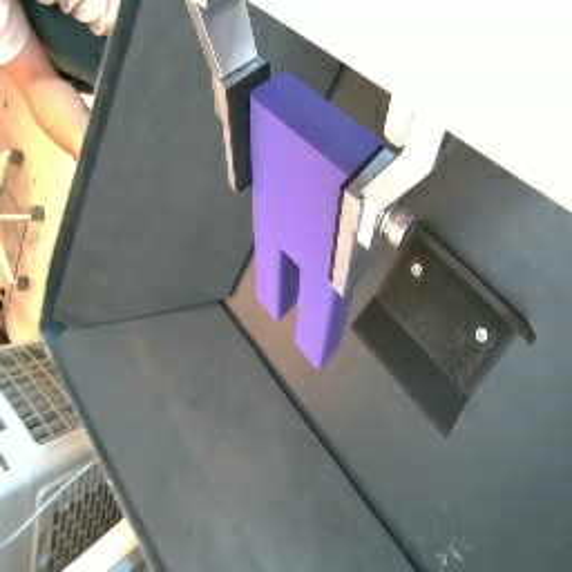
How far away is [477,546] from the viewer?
1.153ft

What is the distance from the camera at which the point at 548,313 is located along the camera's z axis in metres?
0.31

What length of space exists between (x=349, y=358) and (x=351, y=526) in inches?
5.53

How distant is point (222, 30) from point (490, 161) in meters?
0.30

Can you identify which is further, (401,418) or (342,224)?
(401,418)

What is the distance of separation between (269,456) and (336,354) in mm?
123

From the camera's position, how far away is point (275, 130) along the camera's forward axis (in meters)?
0.13

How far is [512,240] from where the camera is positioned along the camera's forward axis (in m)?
0.32

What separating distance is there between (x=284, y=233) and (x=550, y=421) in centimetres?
31.3

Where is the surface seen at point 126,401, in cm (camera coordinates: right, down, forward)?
(-19.6, 11.1, 44.4)

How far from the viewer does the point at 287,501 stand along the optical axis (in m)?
0.40

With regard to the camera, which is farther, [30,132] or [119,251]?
[30,132]

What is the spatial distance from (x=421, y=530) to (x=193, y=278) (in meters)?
0.35

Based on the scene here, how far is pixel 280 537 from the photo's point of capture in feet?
1.26

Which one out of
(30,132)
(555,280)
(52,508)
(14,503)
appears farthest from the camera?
(30,132)

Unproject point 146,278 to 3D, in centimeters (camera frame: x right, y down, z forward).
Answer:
(-17.8, -0.8, 46.5)

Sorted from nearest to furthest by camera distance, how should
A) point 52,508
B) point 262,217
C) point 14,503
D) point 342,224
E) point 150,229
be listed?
point 342,224 < point 262,217 < point 150,229 < point 14,503 < point 52,508

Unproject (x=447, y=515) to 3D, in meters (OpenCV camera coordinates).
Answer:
(0.177, 0.181, 0.364)

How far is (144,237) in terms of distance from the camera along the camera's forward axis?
44.3 cm

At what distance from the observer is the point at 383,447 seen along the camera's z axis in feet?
1.29

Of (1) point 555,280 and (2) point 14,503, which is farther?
(2) point 14,503

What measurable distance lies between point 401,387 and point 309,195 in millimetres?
299

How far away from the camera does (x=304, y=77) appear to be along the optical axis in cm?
38.8
